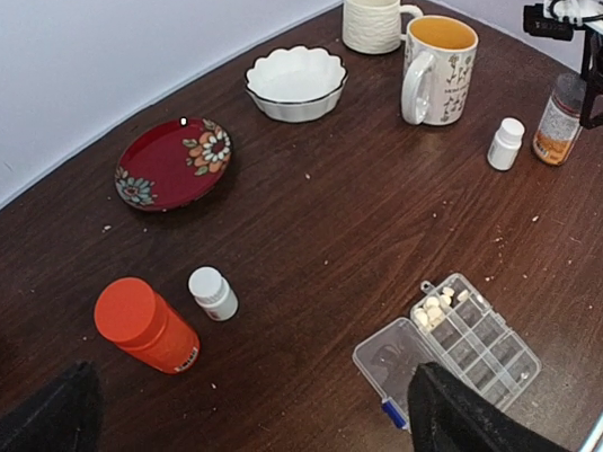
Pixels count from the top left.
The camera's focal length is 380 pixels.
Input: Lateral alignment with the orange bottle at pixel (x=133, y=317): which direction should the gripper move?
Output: left
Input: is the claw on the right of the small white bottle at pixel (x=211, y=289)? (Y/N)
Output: Y.
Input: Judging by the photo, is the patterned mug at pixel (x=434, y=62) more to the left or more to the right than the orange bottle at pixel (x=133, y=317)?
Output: right
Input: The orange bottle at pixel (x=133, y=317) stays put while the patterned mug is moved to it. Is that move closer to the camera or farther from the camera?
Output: closer
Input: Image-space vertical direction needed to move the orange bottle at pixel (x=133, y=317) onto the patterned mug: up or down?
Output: up
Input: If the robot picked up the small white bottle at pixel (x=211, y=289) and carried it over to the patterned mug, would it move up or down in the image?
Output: up
